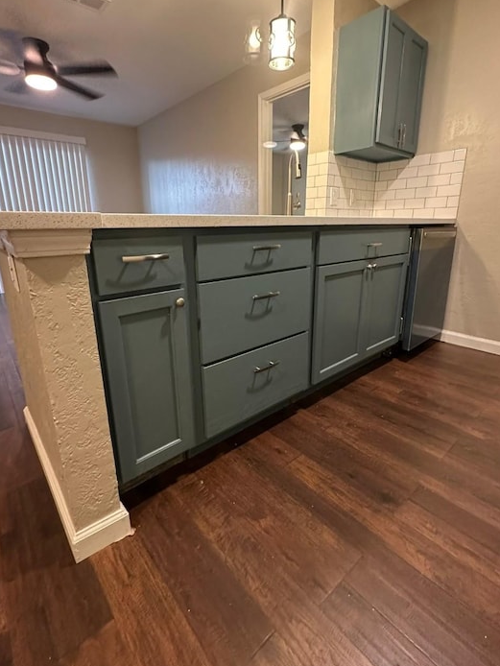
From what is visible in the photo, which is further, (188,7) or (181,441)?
(188,7)

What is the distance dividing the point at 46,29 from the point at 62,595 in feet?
12.1

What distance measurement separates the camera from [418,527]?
1.06 meters

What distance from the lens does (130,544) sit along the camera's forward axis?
1.01m

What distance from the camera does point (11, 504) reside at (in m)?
1.15

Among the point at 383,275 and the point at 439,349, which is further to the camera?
the point at 439,349

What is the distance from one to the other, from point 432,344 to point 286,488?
1.89 m

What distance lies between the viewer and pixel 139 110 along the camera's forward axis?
13.9 ft

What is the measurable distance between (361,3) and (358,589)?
3.12m

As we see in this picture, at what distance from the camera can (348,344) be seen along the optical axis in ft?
5.89

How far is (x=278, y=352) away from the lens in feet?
4.66

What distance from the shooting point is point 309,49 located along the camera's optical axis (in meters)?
2.56

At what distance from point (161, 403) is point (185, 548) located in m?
0.41

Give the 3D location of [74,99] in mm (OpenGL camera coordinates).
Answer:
(-2164, 2891, -3782)

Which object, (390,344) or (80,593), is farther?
(390,344)

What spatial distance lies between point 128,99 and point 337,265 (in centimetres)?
396

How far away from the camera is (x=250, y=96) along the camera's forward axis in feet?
10.0

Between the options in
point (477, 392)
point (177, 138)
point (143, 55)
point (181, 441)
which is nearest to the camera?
point (181, 441)

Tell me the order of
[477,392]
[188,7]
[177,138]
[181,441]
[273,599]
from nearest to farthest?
[273,599] < [181,441] < [477,392] < [188,7] < [177,138]

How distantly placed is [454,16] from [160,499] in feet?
10.5

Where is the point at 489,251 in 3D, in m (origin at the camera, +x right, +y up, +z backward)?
(1.63, 0.56, -2.22)

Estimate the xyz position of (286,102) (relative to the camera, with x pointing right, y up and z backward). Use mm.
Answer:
(410, 2604, -3488)

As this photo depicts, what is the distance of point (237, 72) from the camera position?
3.11 m
